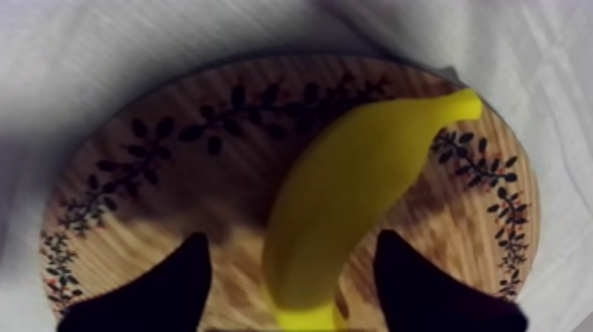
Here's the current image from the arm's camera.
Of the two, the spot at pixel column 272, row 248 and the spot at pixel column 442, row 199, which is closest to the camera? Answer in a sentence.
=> Depth-wise, of the spot at pixel column 272, row 248 and the spot at pixel column 442, row 199, the nearer is the spot at pixel column 272, row 248.
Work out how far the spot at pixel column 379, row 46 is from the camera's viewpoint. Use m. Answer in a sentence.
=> The estimated depth of the spot at pixel column 379, row 46 from the camera is 0.118 metres.
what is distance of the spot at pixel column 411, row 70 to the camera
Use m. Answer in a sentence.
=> In camera coordinates, the spot at pixel column 411, row 70 has a depth of 0.114 metres.
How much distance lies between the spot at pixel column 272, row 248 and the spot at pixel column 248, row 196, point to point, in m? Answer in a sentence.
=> In the real scene, the spot at pixel column 272, row 248 and the spot at pixel column 248, row 196 are separated by 0.027 metres, point to point.
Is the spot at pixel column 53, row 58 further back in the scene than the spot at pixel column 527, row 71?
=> No
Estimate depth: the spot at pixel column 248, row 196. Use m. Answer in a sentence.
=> The range from the camera to the spot at pixel column 248, row 196 is 0.135 metres.
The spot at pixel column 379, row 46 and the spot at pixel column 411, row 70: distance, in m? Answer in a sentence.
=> The spot at pixel column 379, row 46 and the spot at pixel column 411, row 70 sit about 0.015 metres from each other.
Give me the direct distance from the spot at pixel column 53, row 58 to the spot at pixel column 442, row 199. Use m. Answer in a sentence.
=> The actual distance between the spot at pixel column 53, row 58 and the spot at pixel column 442, row 199 is close to 0.174 metres.
